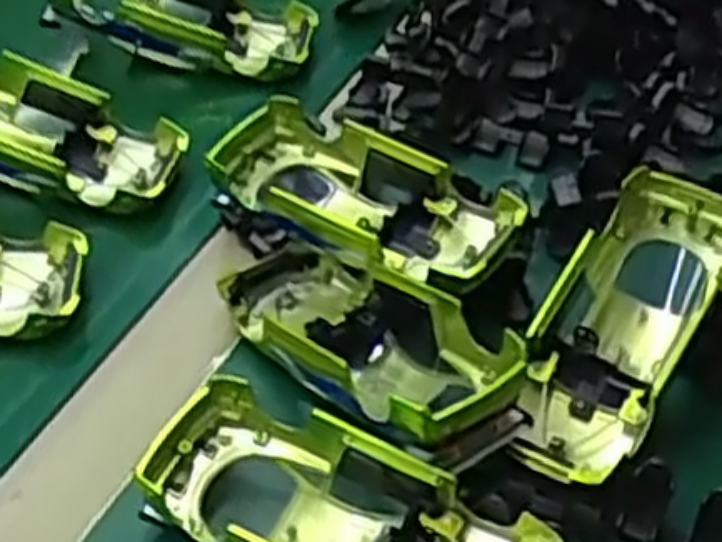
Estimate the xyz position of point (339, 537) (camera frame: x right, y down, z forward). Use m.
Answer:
(-0.007, 0.089, 0.383)

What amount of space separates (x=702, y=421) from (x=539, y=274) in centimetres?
9.3

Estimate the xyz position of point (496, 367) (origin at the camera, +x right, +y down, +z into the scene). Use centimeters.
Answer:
(4.7, 3.4, 40.2)

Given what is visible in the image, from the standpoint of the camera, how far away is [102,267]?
0.51 metres

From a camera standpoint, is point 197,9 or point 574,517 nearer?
point 574,517

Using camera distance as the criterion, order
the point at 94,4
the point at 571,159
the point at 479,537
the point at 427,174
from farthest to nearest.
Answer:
the point at 94,4 → the point at 571,159 → the point at 427,174 → the point at 479,537

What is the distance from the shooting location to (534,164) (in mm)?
534

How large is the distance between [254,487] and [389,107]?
21.9cm

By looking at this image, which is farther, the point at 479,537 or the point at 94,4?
the point at 94,4

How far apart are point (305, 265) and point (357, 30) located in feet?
0.68

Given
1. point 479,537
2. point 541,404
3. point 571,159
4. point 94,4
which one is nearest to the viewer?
point 479,537

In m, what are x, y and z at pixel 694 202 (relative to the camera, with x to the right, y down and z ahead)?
(0.131, -0.027, 0.453)

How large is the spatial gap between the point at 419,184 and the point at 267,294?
7.8 centimetres

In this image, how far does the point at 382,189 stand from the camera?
50.0 cm

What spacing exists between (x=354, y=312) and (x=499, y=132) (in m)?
0.14

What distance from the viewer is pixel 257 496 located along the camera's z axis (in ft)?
1.34

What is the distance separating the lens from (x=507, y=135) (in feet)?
1.77

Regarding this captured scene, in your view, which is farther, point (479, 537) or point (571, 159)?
point (571, 159)

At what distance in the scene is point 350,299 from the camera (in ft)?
1.49

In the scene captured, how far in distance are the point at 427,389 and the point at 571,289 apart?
2.64 inches

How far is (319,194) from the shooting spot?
0.51m

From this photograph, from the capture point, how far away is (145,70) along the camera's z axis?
604 mm

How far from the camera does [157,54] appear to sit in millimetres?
594
